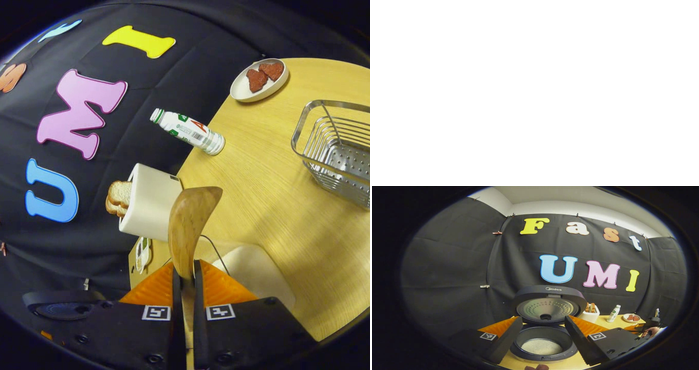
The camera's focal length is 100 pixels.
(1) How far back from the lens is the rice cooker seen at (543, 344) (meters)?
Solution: approximately 0.321 m
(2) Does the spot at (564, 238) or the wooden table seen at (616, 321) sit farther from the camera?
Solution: the spot at (564, 238)
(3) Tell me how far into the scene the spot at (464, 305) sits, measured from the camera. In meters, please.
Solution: approximately 0.738 m
